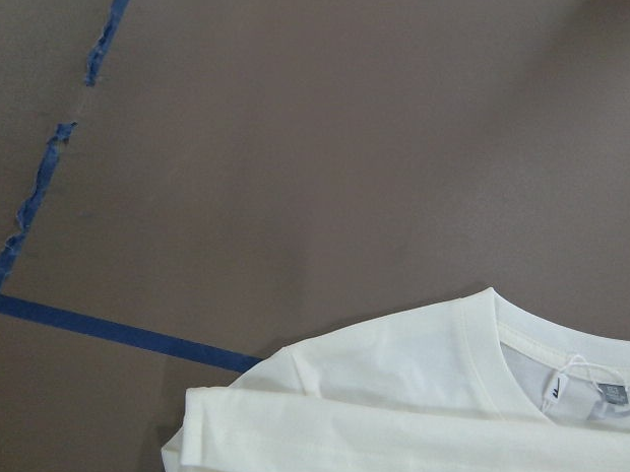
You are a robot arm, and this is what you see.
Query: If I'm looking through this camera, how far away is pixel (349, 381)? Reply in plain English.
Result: That's 26.7 centimeters.
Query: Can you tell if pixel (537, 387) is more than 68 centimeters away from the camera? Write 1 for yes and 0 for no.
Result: 0
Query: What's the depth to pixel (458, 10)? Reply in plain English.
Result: 35.7 centimeters.
